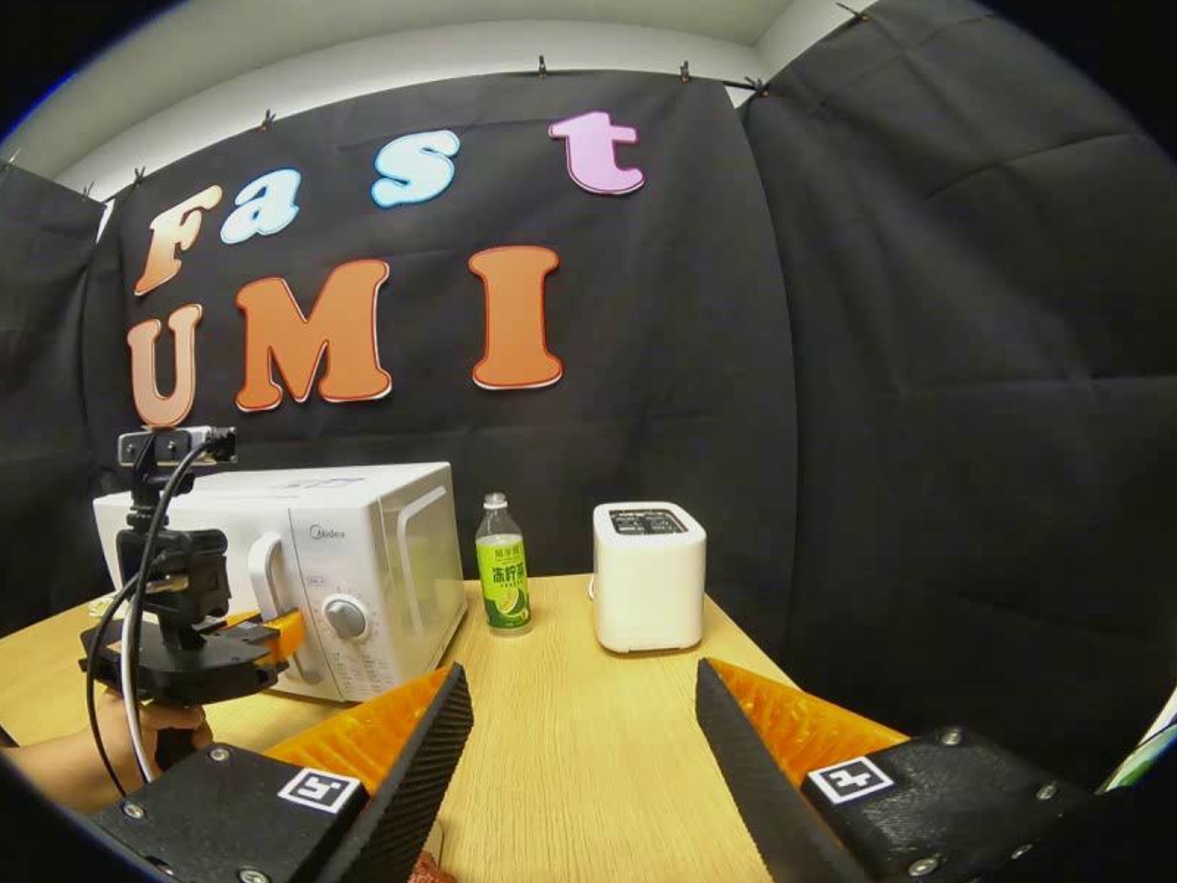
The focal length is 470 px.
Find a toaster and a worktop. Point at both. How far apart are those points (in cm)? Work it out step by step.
Toaster: pixel (647, 578), depth ≈ 46.8 cm
Worktop: pixel (585, 742), depth ≈ 33.6 cm
Offset in the image plane ≈ 15.3 cm
Depth offset = 46.8 - 33.6 = 13.2 cm
Total distance = √(offset in the image plane² + depth offset²) = √(15.3² + 13.2²) = 20.2 cm
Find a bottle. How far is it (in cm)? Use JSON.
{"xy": [501, 585], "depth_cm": 55.6}
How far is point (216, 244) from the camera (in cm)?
72.6
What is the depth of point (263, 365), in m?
0.77
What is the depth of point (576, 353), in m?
0.81
